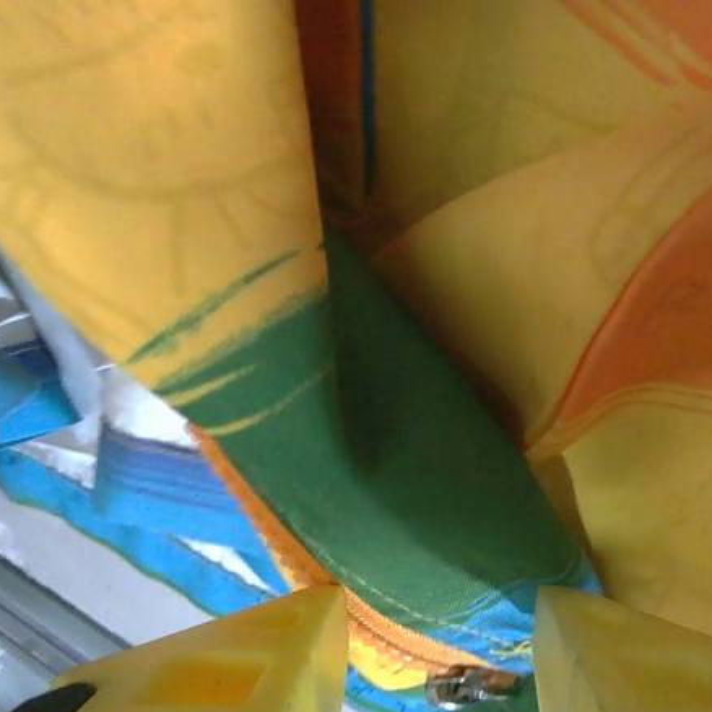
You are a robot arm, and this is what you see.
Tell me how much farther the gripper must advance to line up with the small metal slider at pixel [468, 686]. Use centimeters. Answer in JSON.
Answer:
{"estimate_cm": 1.6}
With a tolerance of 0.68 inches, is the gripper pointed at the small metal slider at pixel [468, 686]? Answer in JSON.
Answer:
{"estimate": false}
